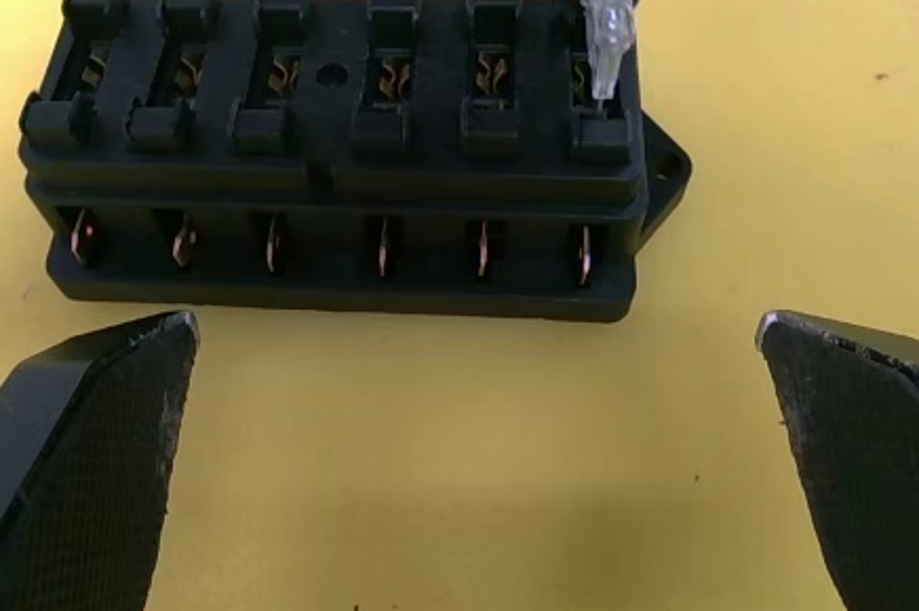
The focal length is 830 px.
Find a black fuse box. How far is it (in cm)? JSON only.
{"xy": [270, 148], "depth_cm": 12.5}
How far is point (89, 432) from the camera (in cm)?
7.2
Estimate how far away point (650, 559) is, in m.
0.123
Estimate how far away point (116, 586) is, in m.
0.076
